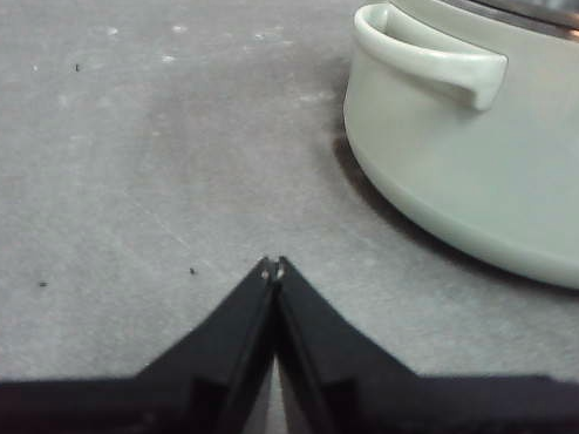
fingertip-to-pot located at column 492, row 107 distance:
14 cm
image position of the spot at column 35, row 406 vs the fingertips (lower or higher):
lower
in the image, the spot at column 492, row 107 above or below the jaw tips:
above
